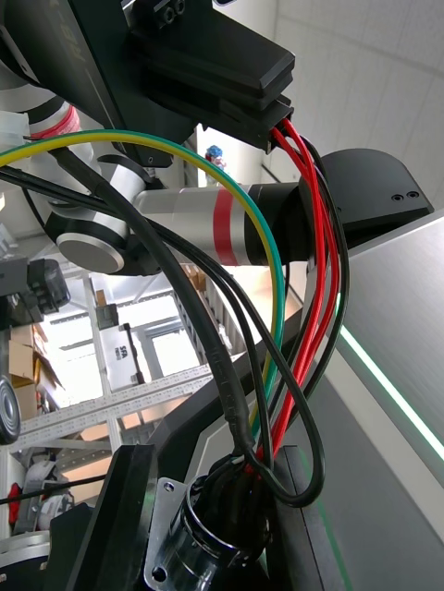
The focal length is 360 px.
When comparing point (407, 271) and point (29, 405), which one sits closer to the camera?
point (407, 271)

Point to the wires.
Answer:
[319, 277]

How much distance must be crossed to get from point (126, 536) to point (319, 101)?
2825 millimetres

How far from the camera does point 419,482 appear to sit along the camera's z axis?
0.142 meters

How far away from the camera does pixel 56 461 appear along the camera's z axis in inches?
98.09

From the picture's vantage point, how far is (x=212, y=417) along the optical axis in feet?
0.648

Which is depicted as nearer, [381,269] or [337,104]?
[381,269]

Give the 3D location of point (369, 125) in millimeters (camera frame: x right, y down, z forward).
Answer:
(870, -980, 2079)

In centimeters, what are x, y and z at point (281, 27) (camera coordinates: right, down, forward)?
(44.8, -191.1, 255.9)

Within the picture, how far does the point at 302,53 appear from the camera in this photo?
245.4cm

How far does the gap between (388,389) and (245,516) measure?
0.106 metres

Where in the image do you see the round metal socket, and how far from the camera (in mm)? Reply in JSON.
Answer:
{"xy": [218, 528], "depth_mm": 86}

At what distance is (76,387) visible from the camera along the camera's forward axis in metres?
3.047

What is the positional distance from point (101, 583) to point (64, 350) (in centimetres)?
338.1

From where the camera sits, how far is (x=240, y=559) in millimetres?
84

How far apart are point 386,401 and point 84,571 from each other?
0.140 metres

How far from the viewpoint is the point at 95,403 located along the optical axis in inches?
101.85

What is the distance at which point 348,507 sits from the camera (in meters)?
0.154

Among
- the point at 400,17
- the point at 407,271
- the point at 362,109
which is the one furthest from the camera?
the point at 362,109
